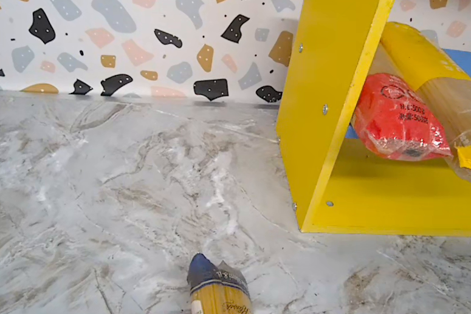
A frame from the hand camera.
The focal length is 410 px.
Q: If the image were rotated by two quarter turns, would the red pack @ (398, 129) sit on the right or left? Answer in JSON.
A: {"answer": "left"}
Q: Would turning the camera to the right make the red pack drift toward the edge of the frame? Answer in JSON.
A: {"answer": "no"}
